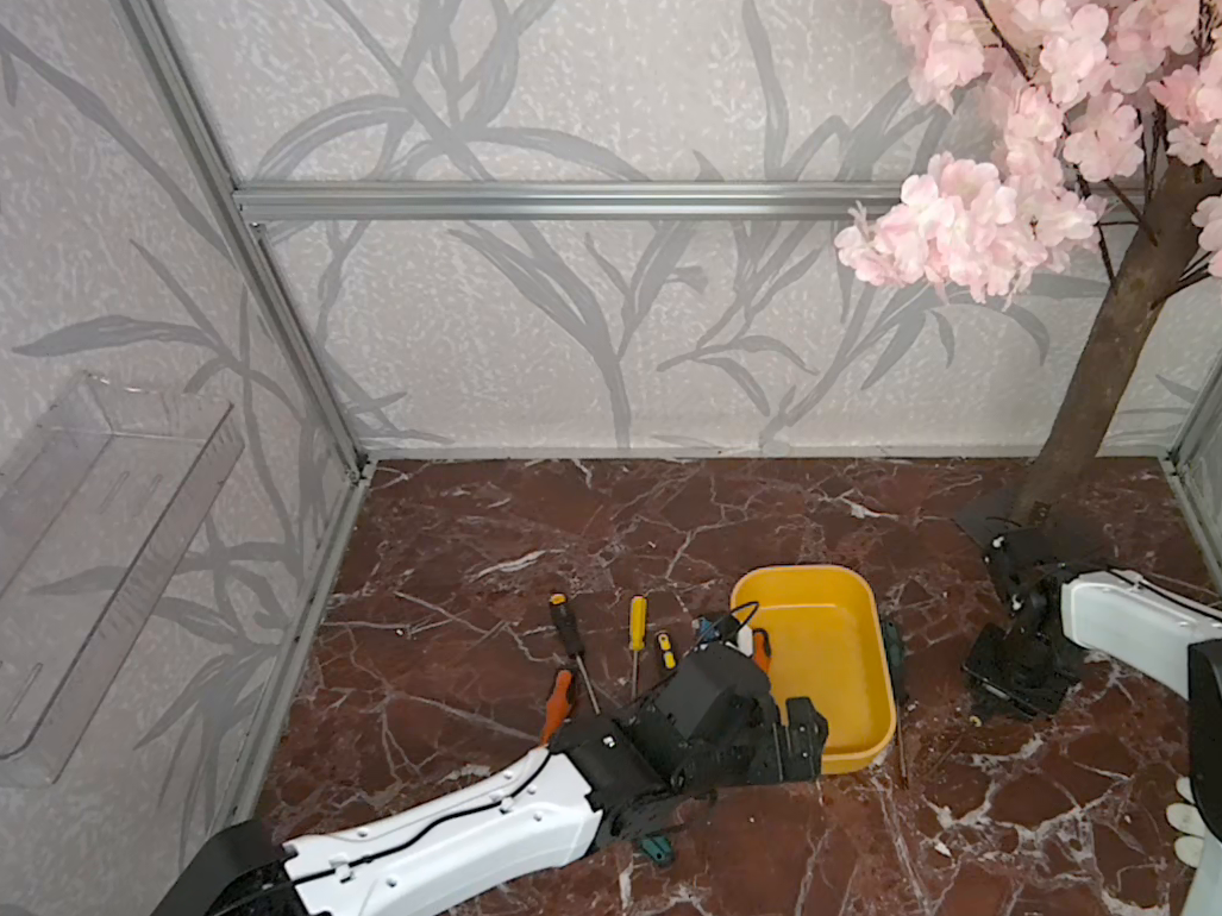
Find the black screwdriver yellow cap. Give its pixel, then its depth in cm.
(559, 608), 104.7 cm
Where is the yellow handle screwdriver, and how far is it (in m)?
(638, 613), 1.048 m
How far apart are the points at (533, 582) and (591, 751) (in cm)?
53.5
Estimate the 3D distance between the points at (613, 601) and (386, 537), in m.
0.322
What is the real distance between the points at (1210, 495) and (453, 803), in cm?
112.0
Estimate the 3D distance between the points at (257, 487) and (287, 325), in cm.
19.9
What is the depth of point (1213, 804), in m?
0.545
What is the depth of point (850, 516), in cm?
116.7
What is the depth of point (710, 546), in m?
1.137
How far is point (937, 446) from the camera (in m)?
1.271
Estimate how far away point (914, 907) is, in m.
0.844
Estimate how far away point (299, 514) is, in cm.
114.9
